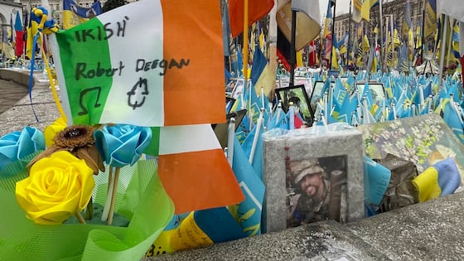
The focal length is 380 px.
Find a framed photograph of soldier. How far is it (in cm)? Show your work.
Position in the image: (312, 176)
Endpoints: (263, 216), (361, 137)
Apparent size = √((361 − 263)² + (216 − 137)²) = 126 px
Actual size ≈ 24.9 cm
Distance from the camera = focal length × actual size / apparent size = 380 × 24.9 / 126 = 75.1 cm
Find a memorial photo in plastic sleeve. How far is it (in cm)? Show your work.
Position in the image: (316, 190)
Endpoints: (300, 225), (331, 156)
Apparent size = √((331 − 300)² + (225 − 156)²) = 76 px
Actual size ≈ 15.0 cm
Distance from the camera = focal length × actual size / apparent size = 380 × 15.0 / 76 = 75.0 cm
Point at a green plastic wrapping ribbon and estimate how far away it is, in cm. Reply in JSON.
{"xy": [66, 246], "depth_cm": 40.9}
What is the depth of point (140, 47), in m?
0.566
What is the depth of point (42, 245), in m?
0.402
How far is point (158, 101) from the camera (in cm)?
56.9
